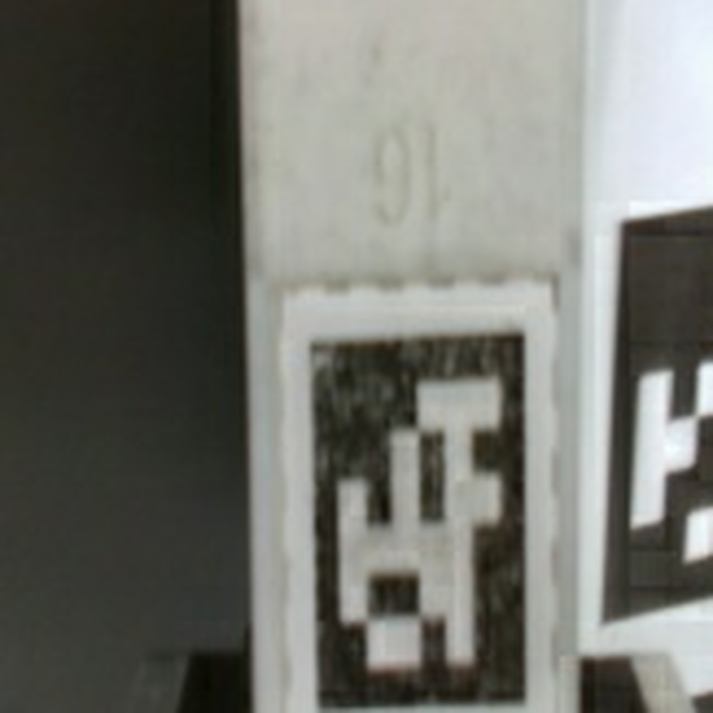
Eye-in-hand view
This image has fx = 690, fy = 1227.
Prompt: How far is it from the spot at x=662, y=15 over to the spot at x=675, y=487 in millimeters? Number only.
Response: 53

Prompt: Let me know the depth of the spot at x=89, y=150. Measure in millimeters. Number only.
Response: 111

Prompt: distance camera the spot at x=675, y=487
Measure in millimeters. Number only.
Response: 140

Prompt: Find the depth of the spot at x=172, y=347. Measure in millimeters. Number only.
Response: 119

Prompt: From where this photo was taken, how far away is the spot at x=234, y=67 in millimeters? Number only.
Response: 112

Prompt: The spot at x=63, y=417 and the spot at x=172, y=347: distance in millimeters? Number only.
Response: 20

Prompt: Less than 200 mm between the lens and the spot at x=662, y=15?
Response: Yes

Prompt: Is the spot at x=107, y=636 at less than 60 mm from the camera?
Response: No

